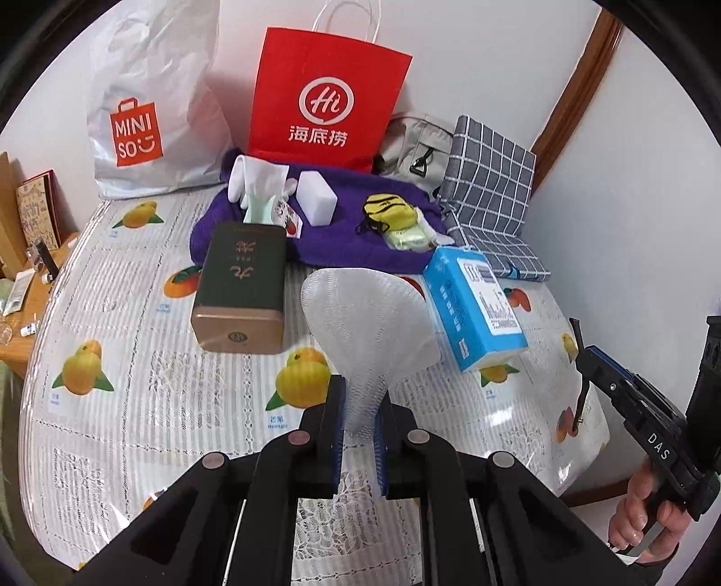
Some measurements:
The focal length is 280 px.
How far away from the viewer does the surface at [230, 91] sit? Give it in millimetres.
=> 353 mm
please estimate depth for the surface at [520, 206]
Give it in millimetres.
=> 523 mm
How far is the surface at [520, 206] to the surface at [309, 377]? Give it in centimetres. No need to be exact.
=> 59 cm
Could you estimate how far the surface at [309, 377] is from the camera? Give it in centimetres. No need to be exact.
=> 26 cm
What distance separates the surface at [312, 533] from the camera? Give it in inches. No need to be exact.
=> 7 in
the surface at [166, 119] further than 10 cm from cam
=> Yes
